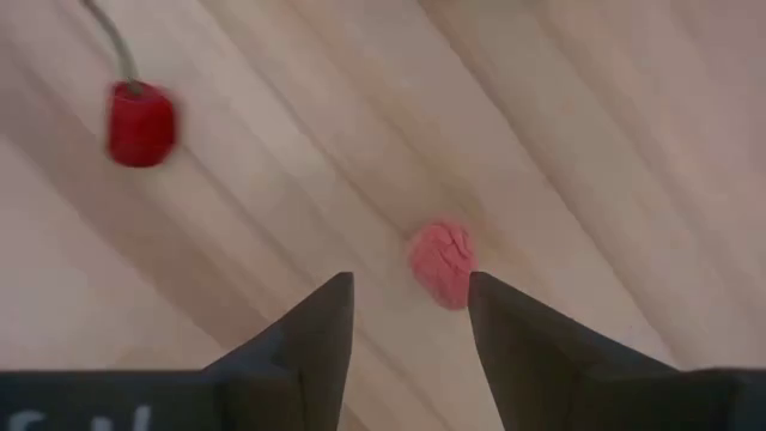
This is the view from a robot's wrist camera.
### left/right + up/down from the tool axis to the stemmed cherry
Left by 3.6 in and up by 1.6 in

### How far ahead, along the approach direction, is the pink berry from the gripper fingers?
1.2 in

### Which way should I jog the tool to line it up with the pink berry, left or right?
Right

